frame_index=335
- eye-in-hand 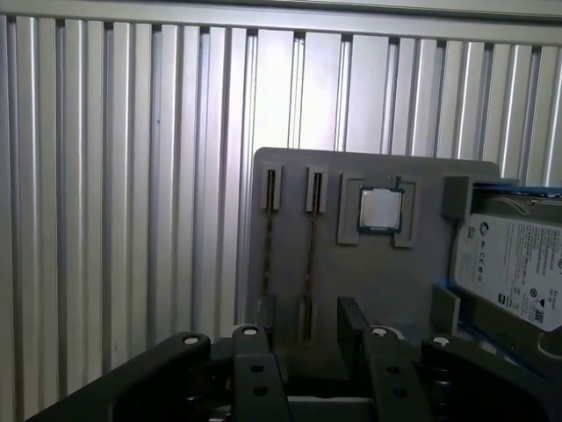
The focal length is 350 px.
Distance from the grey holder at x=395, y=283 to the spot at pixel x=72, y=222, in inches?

11.2 in

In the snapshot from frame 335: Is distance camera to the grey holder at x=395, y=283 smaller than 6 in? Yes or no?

no

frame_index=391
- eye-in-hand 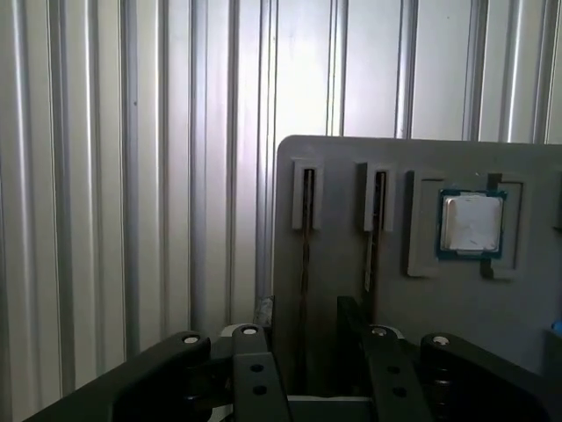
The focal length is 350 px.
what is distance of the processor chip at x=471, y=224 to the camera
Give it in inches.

7.2 in

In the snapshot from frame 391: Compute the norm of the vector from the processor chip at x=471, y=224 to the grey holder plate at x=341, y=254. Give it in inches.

2.8 in

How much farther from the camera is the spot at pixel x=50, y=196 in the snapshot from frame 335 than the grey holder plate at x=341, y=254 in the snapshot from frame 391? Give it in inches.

4.1 in

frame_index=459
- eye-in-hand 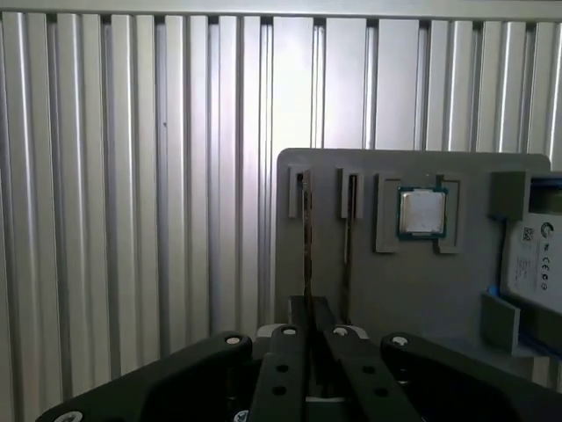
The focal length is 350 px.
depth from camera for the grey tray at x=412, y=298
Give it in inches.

10.3 in

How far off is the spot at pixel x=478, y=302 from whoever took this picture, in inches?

10.4 in

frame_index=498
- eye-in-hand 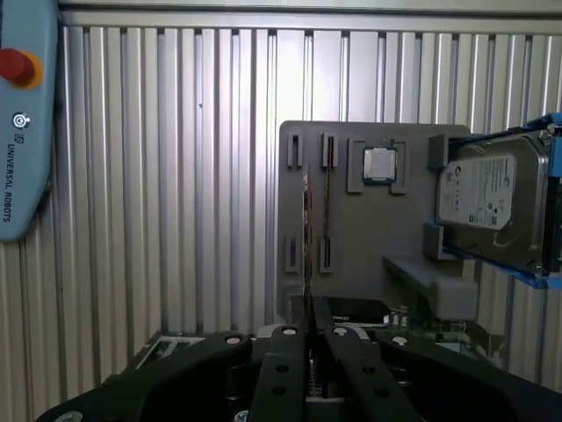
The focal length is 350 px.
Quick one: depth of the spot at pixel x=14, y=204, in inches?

13.7 in

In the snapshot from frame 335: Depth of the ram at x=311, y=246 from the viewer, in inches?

11.4 in

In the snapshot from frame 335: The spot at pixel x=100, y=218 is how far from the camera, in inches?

11.8 in

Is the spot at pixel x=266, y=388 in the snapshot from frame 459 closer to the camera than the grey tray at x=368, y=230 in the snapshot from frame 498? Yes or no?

yes

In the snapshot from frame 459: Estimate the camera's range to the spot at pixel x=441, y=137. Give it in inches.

10.2 in

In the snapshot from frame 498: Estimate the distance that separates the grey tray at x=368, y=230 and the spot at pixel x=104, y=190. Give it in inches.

11.6 in

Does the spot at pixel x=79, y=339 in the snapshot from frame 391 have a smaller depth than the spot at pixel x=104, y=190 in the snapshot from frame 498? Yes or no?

yes

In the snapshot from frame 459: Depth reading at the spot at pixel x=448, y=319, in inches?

10.4 in

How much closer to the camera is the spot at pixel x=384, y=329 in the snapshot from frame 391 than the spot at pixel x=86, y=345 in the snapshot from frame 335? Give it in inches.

7.7 in

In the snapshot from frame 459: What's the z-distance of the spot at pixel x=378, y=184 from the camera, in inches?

9.8 in

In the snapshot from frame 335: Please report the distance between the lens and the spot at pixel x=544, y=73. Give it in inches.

11.3 in

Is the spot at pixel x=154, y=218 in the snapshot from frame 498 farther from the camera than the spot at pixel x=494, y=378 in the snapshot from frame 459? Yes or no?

yes

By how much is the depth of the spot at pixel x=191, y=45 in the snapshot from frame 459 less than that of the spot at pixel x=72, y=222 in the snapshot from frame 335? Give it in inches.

1.8 in

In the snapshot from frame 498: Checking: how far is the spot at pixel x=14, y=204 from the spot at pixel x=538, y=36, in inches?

22.7 in

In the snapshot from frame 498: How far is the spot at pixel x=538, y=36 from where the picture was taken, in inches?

14.5 in

